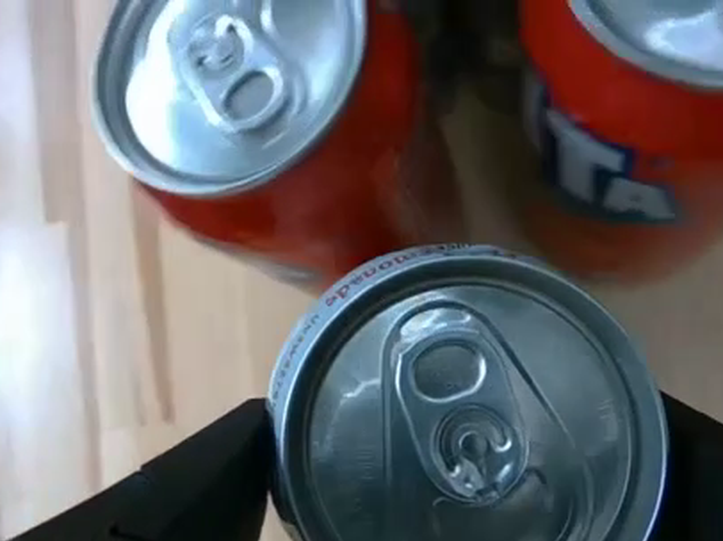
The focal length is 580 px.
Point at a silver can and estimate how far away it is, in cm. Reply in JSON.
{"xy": [465, 403], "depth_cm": 8.5}
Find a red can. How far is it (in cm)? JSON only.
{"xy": [700, 96], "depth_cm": 8.4}
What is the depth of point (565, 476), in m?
0.082
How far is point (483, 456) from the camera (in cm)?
8.4
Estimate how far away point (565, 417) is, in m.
0.083
